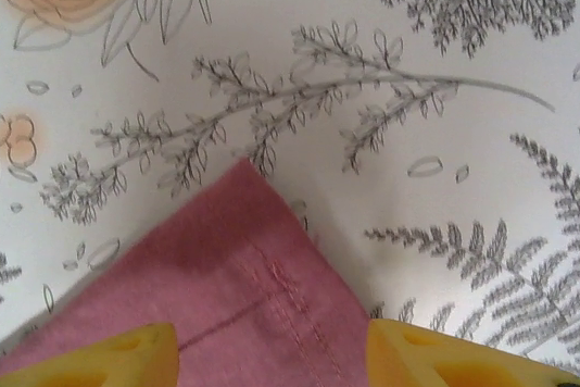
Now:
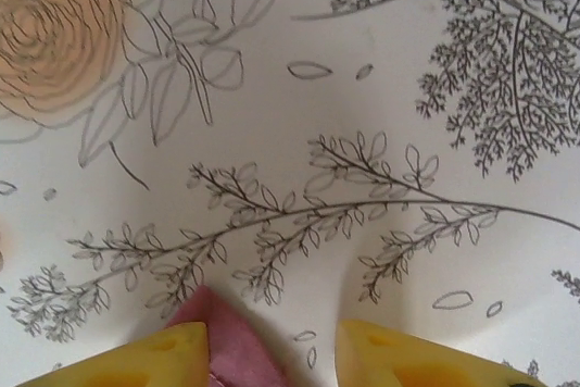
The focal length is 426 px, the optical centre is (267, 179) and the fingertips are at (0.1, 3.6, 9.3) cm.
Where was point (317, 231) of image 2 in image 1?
[303, 110]
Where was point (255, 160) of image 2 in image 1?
[248, 50]
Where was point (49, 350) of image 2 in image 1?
[74, 232]
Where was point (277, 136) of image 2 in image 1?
[265, 29]
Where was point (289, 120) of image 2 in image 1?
[274, 15]
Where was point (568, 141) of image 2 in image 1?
[513, 20]
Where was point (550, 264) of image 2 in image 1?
[508, 130]
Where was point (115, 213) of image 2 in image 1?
[131, 104]
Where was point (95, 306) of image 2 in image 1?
[114, 189]
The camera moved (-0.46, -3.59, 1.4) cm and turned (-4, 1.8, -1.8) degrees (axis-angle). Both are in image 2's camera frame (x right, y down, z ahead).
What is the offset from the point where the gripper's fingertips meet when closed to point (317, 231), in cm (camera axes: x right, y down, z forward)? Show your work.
In image 1: (303, 110)
Lens distortion: small
Corrected for the turn = (303, 110) rotated by (4, -1.8, 1.8) degrees = (293, 80)
Shift in y = 80 - 231 = -151 px
Pixels from centre = 80 - 179 = -99 px
Depth = (focal length * move down - pixels from centre * move ahead) / shift = (426 * (-3.59) - (-99) * 1.4) / (-151) = (-1529.34 - (-138.6)) / (-151) = -1390.74 / (-151) = 9.2 cm
Right of the camera = (x - centre x) * depth / focal length = (317 - 267) * 9.2 / 426 = 1.1 cm
Down from the camera = (y - centre y) * depth / focal length = (231 - 179) * 9.2 / 426 = 1.1 cm
Offset = (right, down, depth) - fingertips = (1.1, 1.1, 9.2) - (0.1, 3.6, 9.3) = (1.0, -2.5, -0.1) cm
Would closing now pinch that exact spot? no
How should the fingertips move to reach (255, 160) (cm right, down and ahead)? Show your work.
In image 1: (248, 50)
Lens distortion: small
Corrected for the turn = (248, 50) rotated by (4, -1.8, 1.8) degrees = (239, 16)
Shift in y = 16 - 160 = -144 px
Pixels from centre = 16 - 179 = -163 px
Depth = (focal length * move down - pixels from centre * move ahead) / shift = (426 * (-3.59) - (-163) * 1.4) / (-144) = (-1529.34 - (-228.2)) / (-144) = -1301.14 / (-144) = 9.0 cm
Right of the camera = (x - centre x) * depth / focal length = (255 - 267) * 9.0 / 426 = -0.3 cm
Down from the camera = (y - centre y) * depth / focal length = (160 - 179) * 9.0 / 426 = -0.4 cm
Offset = (right, down, depth) - fingertips = (-0.3, -0.4, 9.0) - (0.1, 3.6, 9.3) = (-0.4, -4.0, -0.3) cm
Would closing now pinch that exact spot? no
